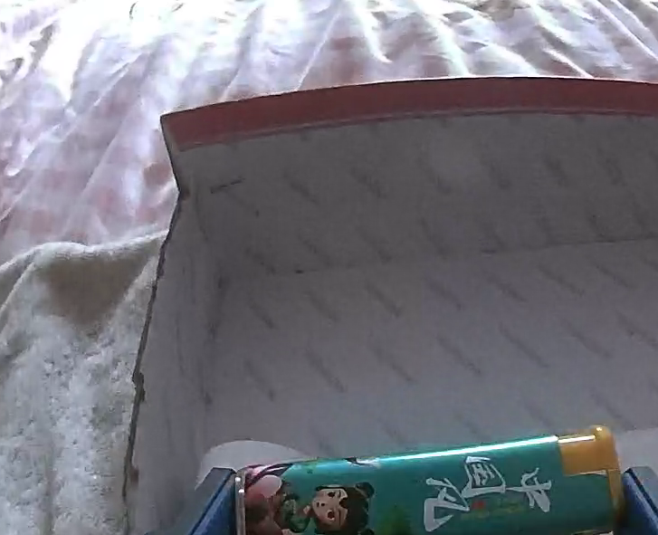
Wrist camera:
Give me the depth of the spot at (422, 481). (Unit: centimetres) 10.1 cm
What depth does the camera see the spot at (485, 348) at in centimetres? 21.4 cm
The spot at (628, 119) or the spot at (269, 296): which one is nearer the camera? the spot at (628, 119)
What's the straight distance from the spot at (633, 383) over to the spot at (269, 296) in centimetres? 15.9 cm
